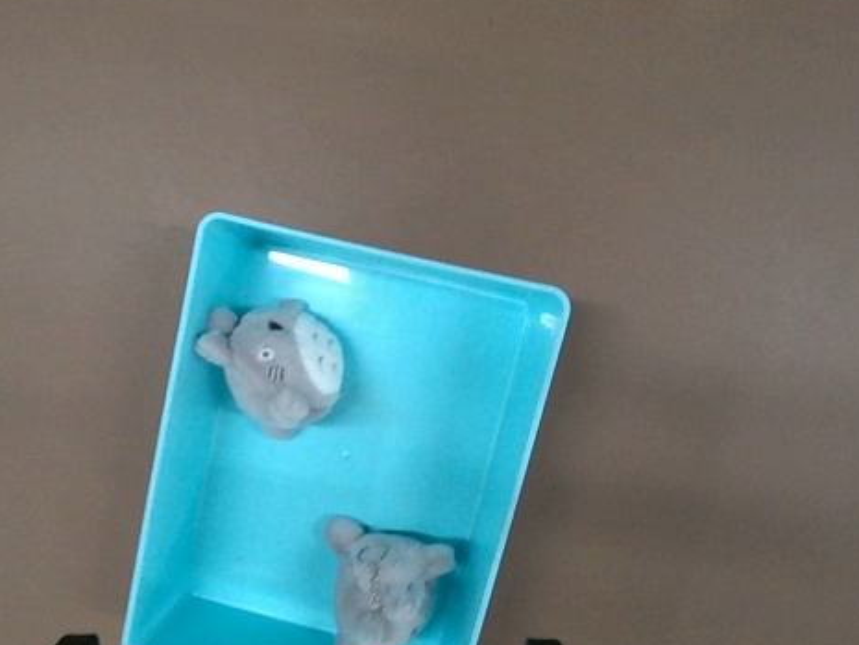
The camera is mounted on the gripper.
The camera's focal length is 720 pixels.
How wide is the small grey plush toy near (279, 355) from the gripper's point of view? (in mm)
81mm
Depth reading at the small grey plush toy near (279, 355)? (in mm)
491mm
Depth reading at the blue container near (422, 448)? (in mm)
572mm
